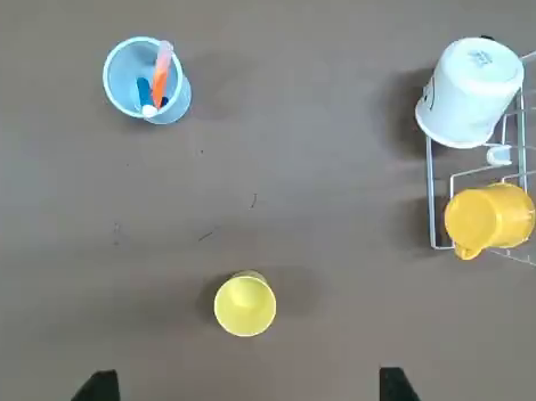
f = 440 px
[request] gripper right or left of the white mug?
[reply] left
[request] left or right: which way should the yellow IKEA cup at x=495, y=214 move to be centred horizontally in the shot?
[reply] left
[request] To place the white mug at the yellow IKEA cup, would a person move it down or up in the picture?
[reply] down
